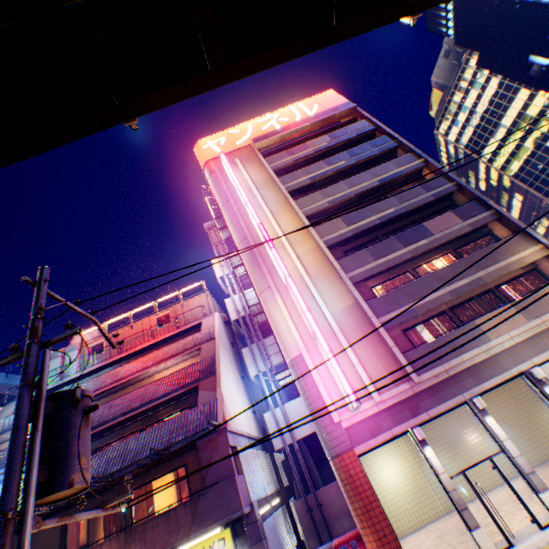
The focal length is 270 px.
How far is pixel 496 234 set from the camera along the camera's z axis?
1736cm

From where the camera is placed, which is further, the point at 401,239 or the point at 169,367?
the point at 169,367

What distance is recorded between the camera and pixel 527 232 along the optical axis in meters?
15.3

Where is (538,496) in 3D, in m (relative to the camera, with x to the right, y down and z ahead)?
(9.59, 8.07, 9.98)

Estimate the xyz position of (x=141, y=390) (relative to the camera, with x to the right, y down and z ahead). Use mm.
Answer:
(-7966, 6987, 16500)

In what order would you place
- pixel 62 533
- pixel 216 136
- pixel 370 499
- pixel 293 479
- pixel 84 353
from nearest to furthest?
pixel 370 499, pixel 62 533, pixel 293 479, pixel 84 353, pixel 216 136

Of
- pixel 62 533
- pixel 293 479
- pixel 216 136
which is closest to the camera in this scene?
pixel 62 533

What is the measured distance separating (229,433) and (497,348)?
501 inches

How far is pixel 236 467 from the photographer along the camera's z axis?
12172 millimetres

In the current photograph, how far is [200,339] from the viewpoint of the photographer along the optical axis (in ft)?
64.0

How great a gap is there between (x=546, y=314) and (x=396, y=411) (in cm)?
856

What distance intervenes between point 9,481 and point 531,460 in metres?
23.4

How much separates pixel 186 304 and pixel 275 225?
37.7 feet

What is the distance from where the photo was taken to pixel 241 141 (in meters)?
26.0

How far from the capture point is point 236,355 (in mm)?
22156

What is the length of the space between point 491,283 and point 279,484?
17.1 m

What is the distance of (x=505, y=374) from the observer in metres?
12.0

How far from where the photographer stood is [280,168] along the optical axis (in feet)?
77.2

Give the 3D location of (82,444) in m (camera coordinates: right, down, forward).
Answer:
(-3.32, 2.95, 4.75)

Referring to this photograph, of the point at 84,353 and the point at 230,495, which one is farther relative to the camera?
the point at 84,353

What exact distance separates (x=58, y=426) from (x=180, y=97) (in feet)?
19.0

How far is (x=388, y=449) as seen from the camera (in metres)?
17.3

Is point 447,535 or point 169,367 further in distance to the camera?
point 169,367
